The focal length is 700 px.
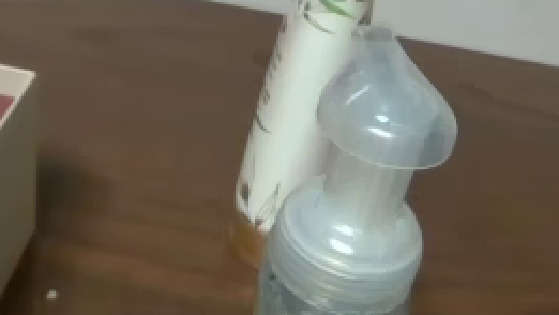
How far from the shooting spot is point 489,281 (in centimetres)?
38.3

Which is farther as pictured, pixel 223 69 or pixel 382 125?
pixel 223 69

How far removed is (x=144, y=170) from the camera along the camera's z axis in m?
0.397

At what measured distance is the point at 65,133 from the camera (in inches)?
16.13

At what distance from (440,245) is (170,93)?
19.9 cm

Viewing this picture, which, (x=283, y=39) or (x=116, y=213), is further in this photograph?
(x=116, y=213)

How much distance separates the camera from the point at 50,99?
0.435m

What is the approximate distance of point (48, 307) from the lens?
0.307 m

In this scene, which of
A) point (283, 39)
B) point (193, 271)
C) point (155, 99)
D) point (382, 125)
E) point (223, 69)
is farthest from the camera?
point (223, 69)

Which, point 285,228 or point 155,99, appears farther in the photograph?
point 155,99

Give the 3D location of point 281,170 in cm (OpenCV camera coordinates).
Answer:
(0.0, 0.5, 31.5)

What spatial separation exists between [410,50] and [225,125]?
19.9 cm

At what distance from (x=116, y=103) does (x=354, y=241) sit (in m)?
0.297

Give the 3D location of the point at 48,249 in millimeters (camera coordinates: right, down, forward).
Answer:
(-114, 45, 333)

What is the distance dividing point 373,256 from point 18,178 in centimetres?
17.6

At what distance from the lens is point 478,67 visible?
58.8cm

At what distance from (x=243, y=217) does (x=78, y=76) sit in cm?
18.6

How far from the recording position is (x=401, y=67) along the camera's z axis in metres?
0.188

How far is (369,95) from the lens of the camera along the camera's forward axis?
0.579ft

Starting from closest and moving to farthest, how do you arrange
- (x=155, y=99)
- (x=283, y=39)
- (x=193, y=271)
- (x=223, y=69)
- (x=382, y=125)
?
(x=382, y=125) → (x=283, y=39) → (x=193, y=271) → (x=155, y=99) → (x=223, y=69)

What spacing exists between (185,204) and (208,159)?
45 millimetres

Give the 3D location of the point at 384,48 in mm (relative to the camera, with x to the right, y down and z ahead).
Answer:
(28, -30, 192)

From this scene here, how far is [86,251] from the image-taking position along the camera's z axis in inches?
13.34
